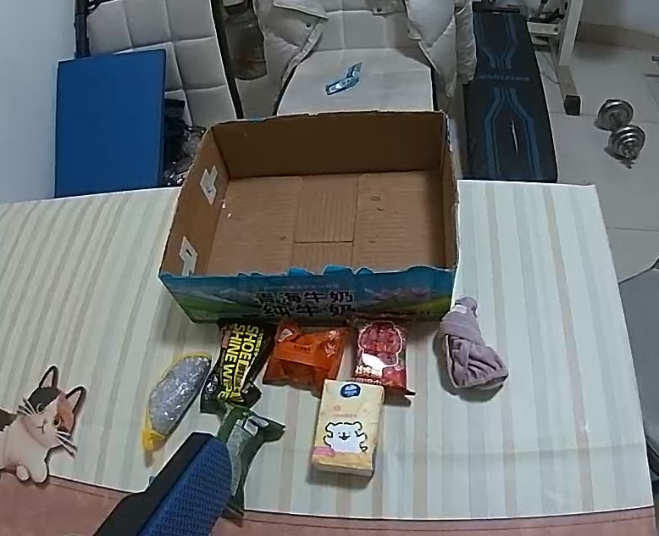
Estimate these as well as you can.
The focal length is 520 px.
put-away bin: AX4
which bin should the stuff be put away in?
bin AX4

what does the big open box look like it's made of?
cardboard

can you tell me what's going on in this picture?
an open, empty box sits on a striped table with several small packets and a rolled purple cloth in front of it, and there are chairs and dumbbells in the background.

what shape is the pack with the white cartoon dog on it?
roughly rectangular

By how much does the camera's distance to the spot at pixel (540, 142) exceed its distance to the yellow tissue pack at (349, 428) in inches?
40.5

For this image, determine the depth of the mauve cloth at (469, 360). I need it in inches.
20.5

